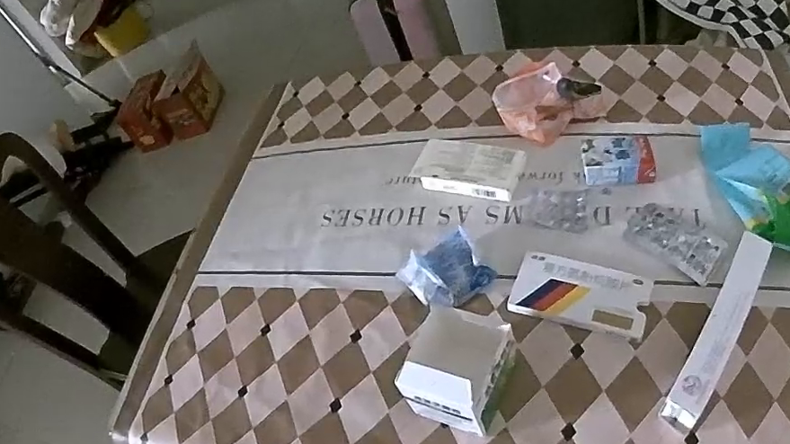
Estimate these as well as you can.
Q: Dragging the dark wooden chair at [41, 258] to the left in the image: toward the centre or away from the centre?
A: Away from the centre.
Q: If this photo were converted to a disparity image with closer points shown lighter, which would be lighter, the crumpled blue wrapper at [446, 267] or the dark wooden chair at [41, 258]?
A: The crumpled blue wrapper.
